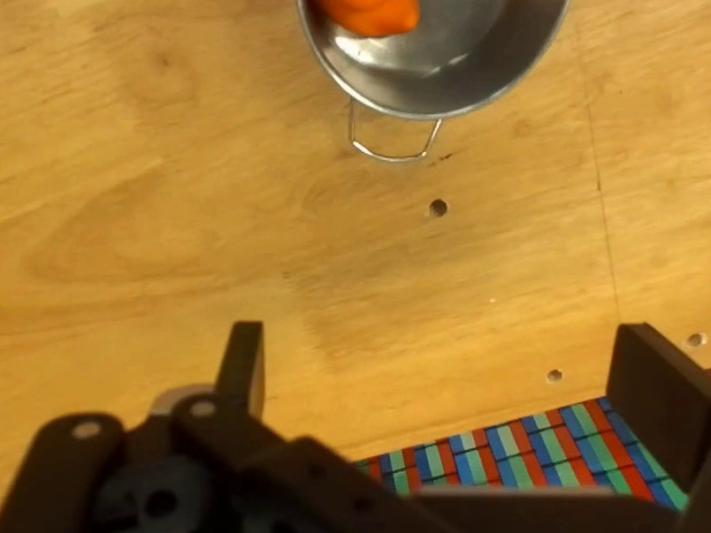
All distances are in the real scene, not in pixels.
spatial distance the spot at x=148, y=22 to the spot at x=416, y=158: 13.8 cm
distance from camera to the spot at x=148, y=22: 28.4 cm
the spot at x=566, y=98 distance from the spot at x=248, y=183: 15.7 cm
